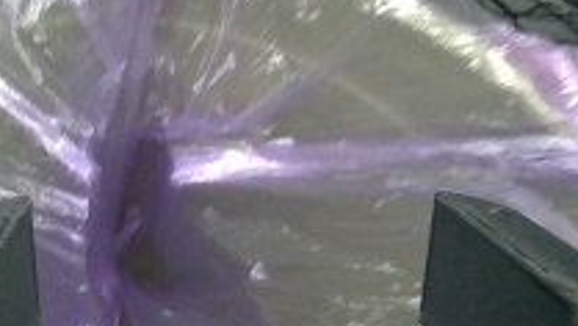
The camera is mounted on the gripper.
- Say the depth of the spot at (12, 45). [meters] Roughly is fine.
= 0.14
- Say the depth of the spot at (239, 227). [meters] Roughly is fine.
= 0.17
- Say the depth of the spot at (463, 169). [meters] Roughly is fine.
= 0.15
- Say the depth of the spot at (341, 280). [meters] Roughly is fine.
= 0.15
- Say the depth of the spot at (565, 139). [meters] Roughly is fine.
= 0.14
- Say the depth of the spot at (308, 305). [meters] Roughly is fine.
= 0.15
